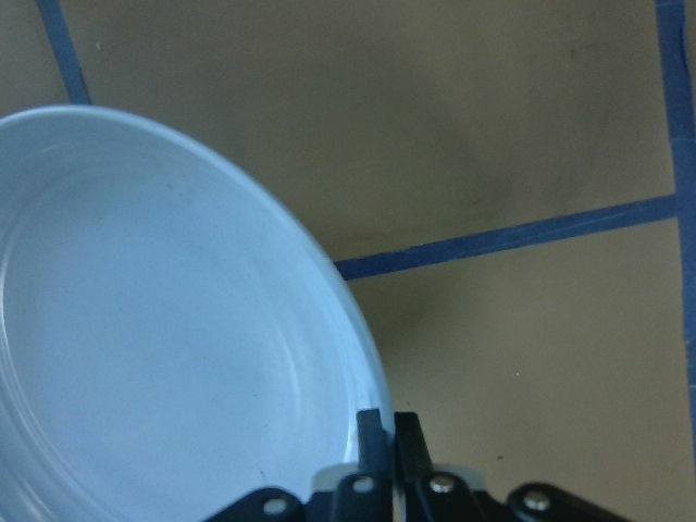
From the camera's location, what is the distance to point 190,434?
8.48 inches

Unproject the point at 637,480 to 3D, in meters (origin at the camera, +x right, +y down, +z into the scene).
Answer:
(0.138, 0.105, 0.242)

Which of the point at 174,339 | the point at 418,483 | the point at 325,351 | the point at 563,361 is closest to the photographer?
the point at 418,483

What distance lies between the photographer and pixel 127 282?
0.209 m

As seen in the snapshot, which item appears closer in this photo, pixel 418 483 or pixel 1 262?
pixel 418 483

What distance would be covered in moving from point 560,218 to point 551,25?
76 mm

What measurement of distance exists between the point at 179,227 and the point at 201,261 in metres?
0.017

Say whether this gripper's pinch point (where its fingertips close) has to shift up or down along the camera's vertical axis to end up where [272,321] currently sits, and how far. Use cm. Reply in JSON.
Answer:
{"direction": "up", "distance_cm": 3.3}

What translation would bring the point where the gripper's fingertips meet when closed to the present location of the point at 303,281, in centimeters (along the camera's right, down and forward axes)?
(-2.9, -5.0, 3.2)

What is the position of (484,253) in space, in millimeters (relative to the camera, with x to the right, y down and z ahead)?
(59, -3, 222)

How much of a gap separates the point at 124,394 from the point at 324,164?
0.133m

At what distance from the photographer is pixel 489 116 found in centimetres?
20.6

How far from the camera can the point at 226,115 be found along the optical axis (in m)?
0.220

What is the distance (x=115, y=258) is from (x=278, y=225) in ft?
0.238

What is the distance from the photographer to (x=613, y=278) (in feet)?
0.714

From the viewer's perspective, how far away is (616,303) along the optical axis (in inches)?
8.68

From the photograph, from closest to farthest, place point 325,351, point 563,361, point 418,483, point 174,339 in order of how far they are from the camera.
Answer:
point 418,483
point 325,351
point 174,339
point 563,361

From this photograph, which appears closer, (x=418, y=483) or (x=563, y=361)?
(x=418, y=483)

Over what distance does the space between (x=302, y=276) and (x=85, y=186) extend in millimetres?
97

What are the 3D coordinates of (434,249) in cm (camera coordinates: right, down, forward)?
(3.7, -0.5, 22.4)

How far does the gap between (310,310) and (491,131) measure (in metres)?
0.104

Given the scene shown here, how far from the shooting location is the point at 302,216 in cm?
22.7

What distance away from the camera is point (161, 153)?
19.9 centimetres

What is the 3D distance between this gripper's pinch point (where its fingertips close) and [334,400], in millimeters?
33

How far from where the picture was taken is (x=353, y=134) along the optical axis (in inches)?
8.47

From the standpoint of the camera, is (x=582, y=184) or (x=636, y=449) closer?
(x=582, y=184)

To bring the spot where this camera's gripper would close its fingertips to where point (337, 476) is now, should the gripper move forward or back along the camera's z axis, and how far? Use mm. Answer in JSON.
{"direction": "back", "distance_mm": 37}
